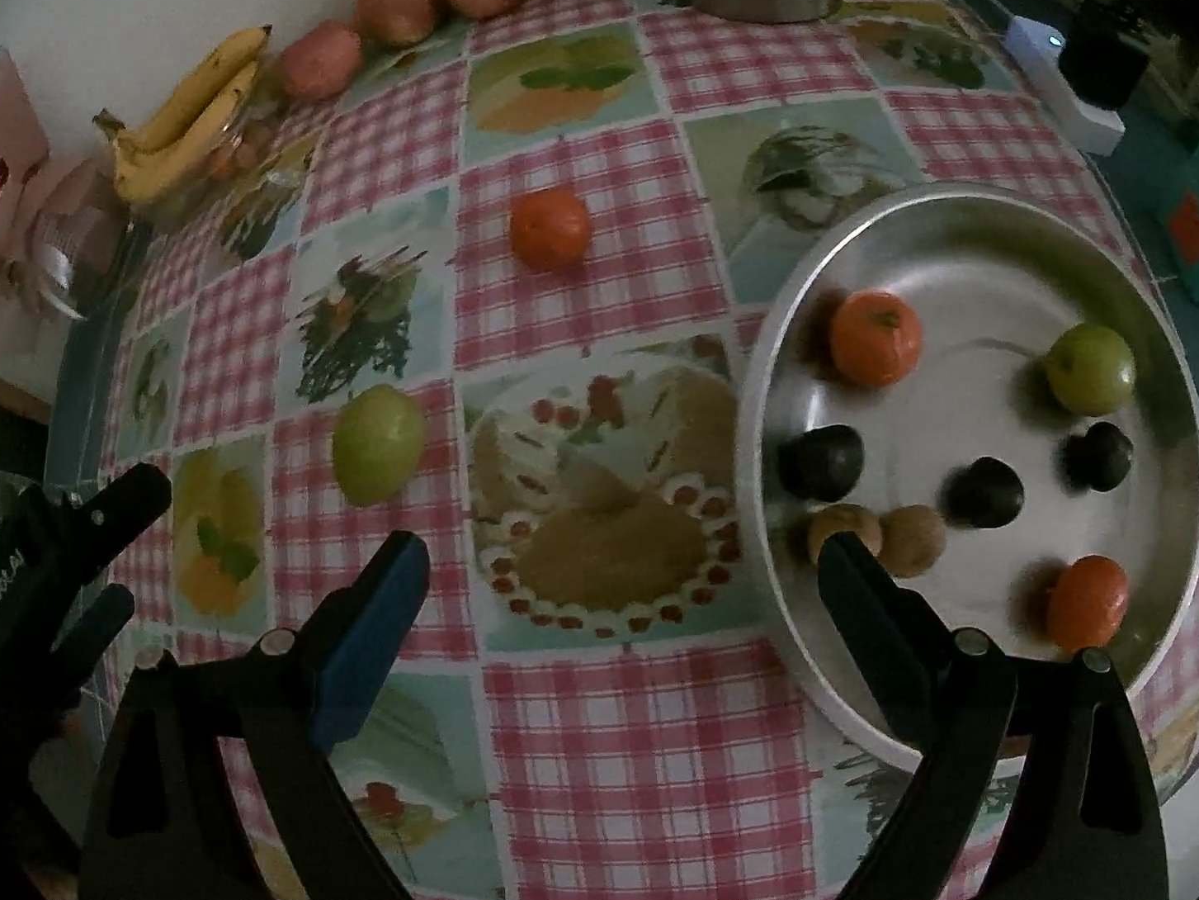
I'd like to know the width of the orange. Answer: approximately 1.4 inches
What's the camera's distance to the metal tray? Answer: approximately 6.5 inches
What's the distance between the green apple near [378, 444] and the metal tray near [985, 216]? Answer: approximately 10.7 inches
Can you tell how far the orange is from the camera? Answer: approximately 7.8 inches
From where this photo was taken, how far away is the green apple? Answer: approximately 7.2 inches
